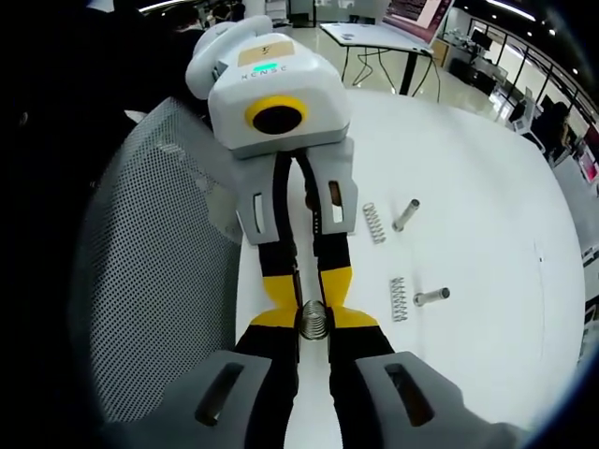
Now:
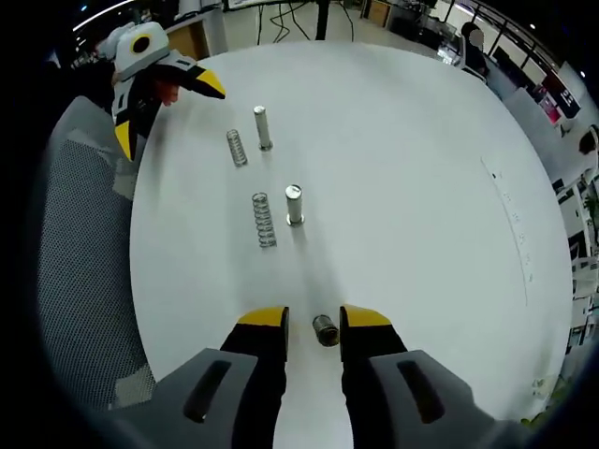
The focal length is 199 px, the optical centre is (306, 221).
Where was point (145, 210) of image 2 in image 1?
hidden
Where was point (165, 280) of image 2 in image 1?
hidden
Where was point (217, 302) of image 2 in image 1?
hidden
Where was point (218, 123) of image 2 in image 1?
hidden
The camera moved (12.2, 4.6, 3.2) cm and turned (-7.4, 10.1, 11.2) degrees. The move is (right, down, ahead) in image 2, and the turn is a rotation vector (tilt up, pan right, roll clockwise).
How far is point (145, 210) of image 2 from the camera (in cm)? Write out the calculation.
Match in image 1: hidden, so can't triangulate
Depth by eye ≈ 19.2 cm
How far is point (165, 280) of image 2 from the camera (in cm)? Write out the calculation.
Match in image 1: hidden, so can't triangulate
Depth by eye ≈ 16.6 cm
